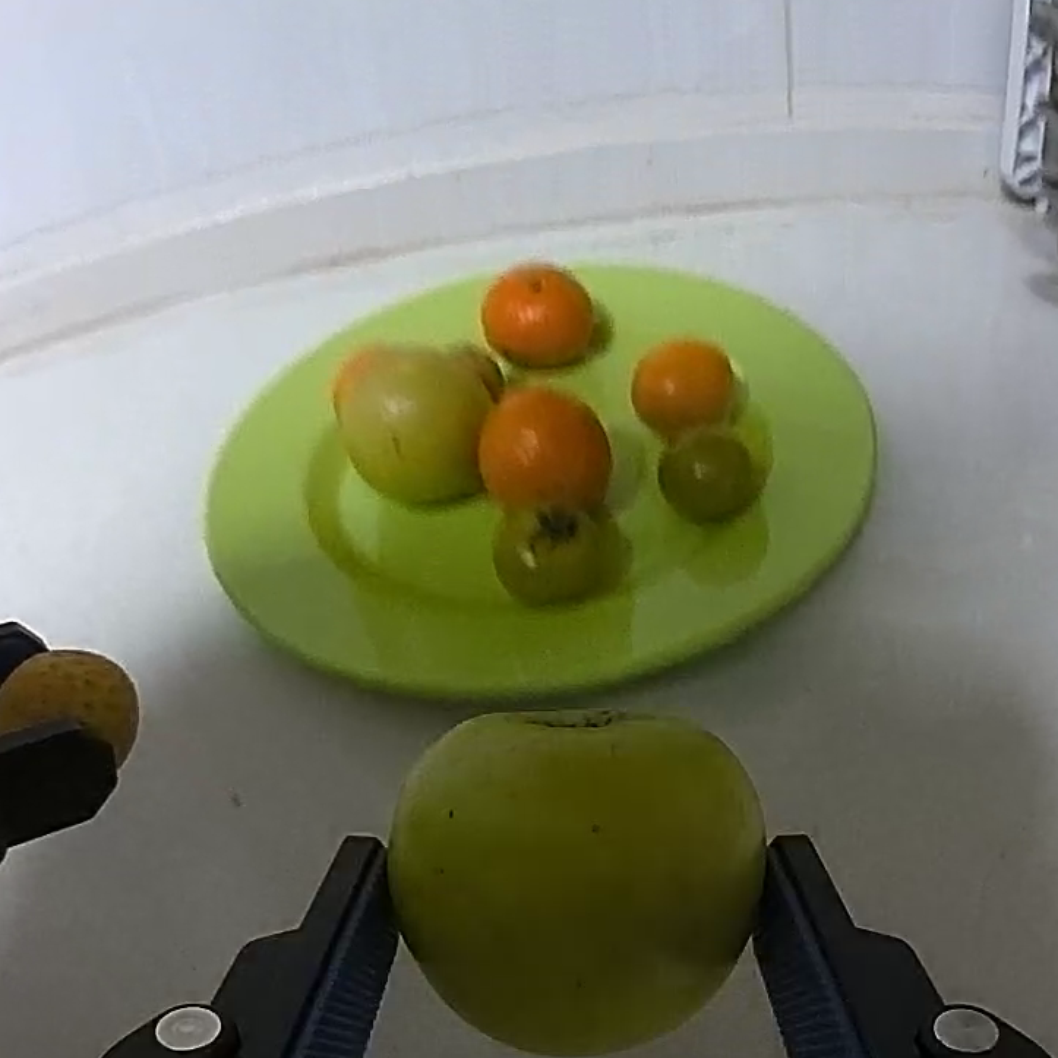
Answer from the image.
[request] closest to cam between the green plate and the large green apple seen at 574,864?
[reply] the large green apple
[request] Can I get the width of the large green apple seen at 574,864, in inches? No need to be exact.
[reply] 2 inches
